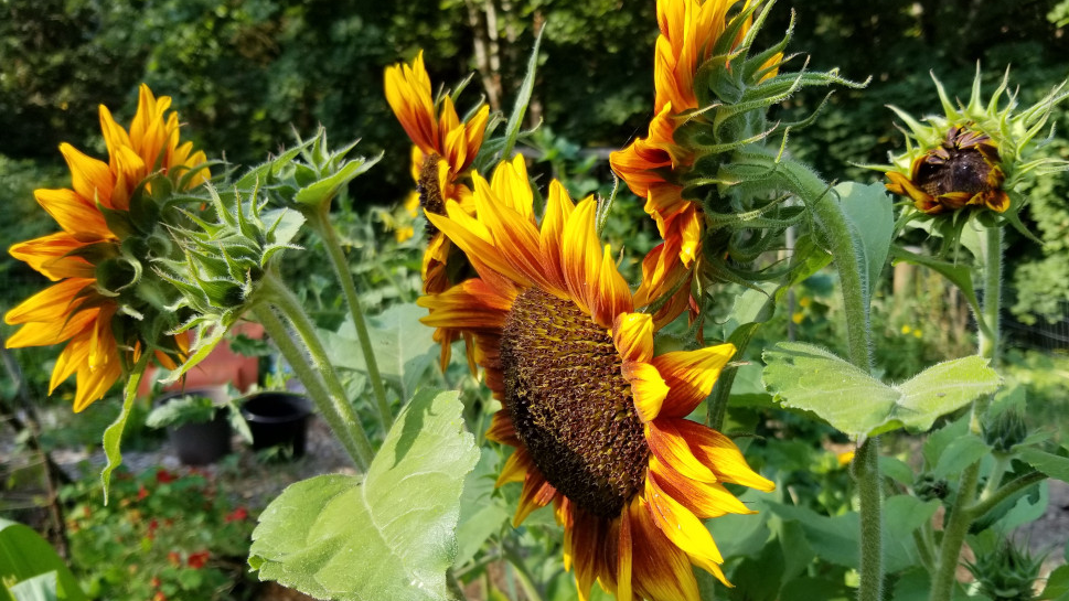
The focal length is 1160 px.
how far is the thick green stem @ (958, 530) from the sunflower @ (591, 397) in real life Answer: 249 mm
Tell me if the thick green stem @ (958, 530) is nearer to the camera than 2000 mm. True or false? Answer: true
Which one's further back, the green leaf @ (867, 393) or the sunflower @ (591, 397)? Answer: the sunflower
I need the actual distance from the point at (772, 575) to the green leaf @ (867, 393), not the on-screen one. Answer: 375 mm
